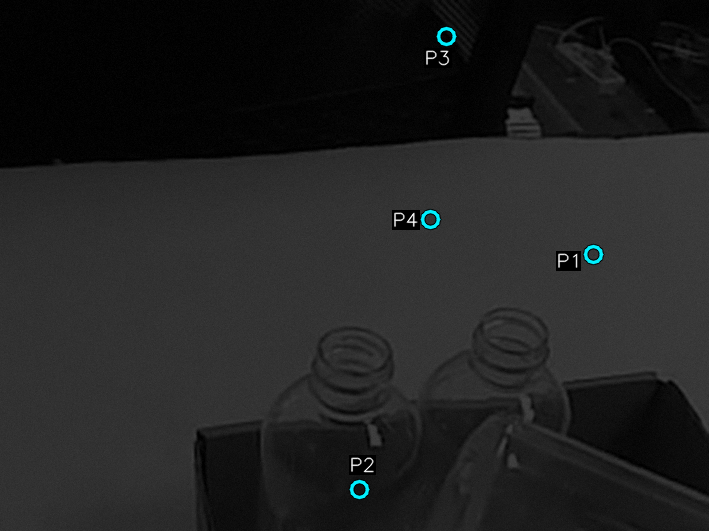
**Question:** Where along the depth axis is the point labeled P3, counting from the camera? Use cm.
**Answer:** It's about 71.7 centimetres away.

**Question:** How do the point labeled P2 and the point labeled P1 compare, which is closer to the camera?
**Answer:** The point labeled P2 is in front.

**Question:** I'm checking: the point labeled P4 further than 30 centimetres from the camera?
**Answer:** Yes.

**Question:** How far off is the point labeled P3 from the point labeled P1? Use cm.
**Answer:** Somewhere around 27.4 centimetres.

